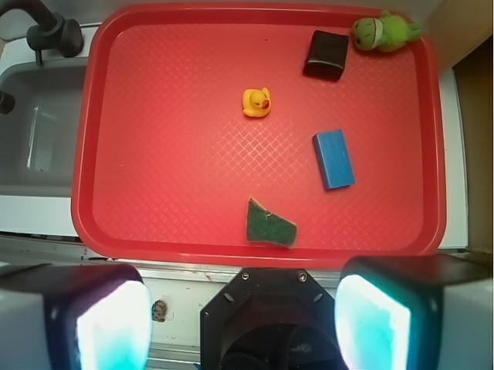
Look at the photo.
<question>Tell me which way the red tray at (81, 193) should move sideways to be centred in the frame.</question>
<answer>Right</answer>
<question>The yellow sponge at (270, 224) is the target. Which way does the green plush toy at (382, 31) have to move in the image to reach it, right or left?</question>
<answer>Left</answer>
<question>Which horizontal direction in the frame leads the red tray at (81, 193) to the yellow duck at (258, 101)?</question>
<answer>Right</answer>
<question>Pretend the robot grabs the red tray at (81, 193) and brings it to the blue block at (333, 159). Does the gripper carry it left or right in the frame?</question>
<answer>Right</answer>
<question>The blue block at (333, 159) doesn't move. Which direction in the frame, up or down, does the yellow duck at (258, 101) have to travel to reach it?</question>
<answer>Down</answer>
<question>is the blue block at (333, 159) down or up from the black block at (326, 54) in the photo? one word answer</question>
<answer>Down</answer>
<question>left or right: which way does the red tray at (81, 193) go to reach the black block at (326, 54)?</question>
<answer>Right</answer>
